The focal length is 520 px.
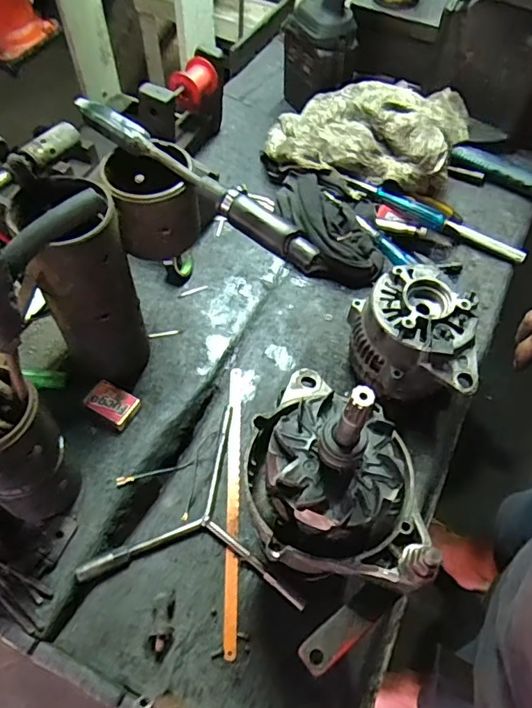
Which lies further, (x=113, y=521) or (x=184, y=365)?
(x=184, y=365)

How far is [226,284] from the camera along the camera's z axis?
2.346 feet

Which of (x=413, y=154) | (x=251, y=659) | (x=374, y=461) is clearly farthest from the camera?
(x=413, y=154)

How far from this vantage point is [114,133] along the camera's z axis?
0.480 m

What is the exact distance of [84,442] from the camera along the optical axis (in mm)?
580

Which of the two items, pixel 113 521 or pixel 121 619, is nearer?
pixel 121 619

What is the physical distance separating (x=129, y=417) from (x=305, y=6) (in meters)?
0.683

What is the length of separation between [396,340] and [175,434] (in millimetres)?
272

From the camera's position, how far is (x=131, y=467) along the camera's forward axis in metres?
0.576

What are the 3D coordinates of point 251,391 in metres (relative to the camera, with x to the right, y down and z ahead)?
(-0.018, 0.046, 0.636)

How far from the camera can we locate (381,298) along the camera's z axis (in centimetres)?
56.8

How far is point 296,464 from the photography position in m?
0.373

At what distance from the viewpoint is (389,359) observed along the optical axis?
1.872 feet

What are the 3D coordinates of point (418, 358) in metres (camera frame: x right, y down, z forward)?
(0.160, 0.005, 0.545)

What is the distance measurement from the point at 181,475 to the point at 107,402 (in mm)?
119

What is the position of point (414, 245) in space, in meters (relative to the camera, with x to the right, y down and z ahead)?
(0.218, -0.159, 0.761)

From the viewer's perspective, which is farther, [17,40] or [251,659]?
[17,40]

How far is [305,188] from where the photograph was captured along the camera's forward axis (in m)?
0.724

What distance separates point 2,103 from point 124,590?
1.471 meters

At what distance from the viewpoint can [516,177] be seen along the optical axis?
84.3cm

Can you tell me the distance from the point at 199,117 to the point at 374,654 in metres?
0.773

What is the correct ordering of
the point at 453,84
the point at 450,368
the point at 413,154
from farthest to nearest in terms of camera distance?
the point at 453,84, the point at 413,154, the point at 450,368

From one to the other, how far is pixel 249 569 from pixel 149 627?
108 mm
